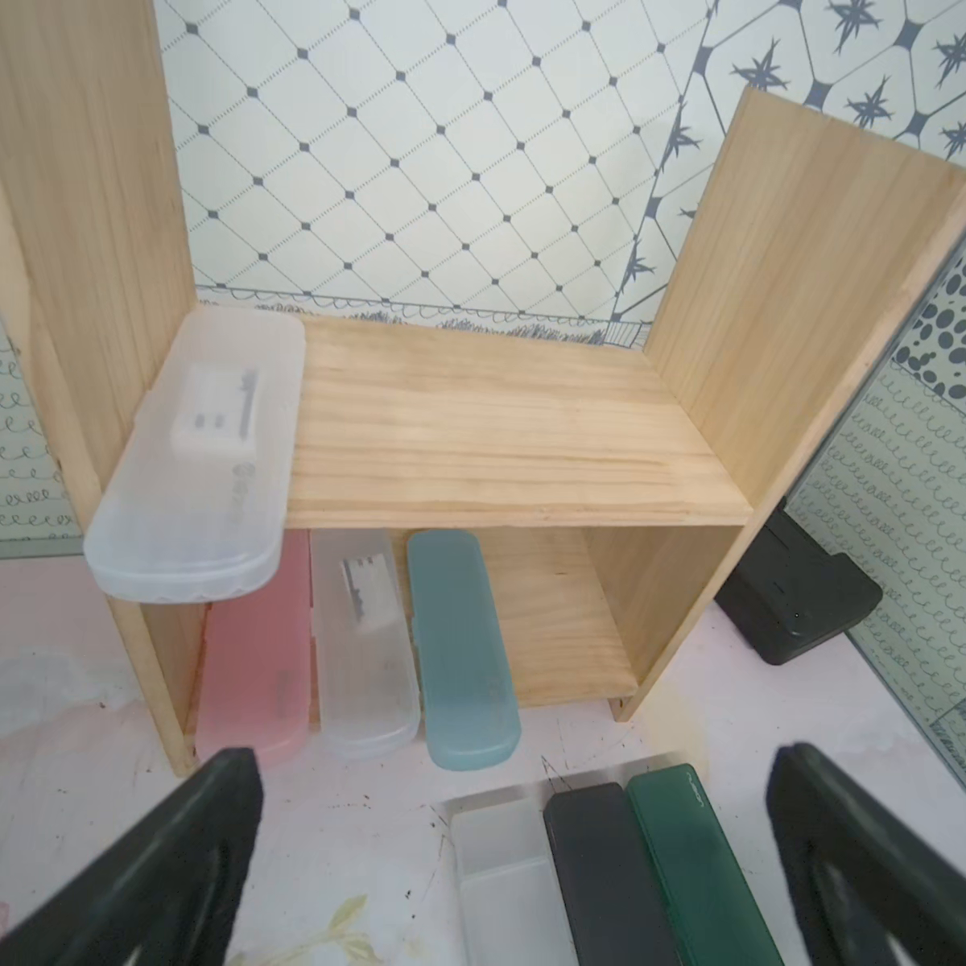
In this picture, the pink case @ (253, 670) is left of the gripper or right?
left
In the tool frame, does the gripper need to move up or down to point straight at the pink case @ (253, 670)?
down
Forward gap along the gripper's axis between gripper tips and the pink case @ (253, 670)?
0.243 m
